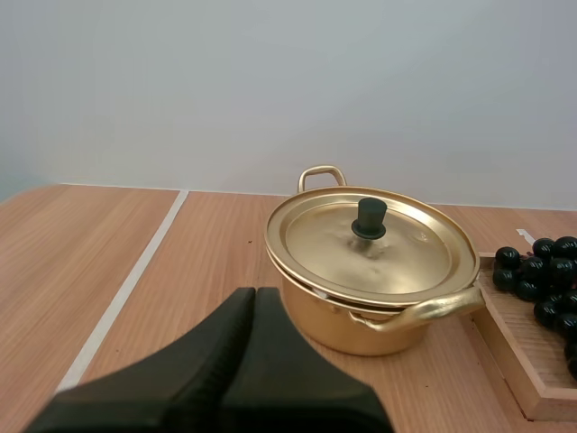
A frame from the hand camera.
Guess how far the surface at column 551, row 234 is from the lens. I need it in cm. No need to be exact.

approx. 45 cm

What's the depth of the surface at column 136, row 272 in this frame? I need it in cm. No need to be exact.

approx. 35 cm

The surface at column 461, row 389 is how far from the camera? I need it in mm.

approx. 253 mm

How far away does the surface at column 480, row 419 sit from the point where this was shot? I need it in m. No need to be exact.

approx. 0.23 m

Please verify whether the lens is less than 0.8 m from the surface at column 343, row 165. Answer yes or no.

yes

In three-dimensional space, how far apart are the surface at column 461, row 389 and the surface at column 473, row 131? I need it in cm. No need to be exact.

approx. 32 cm

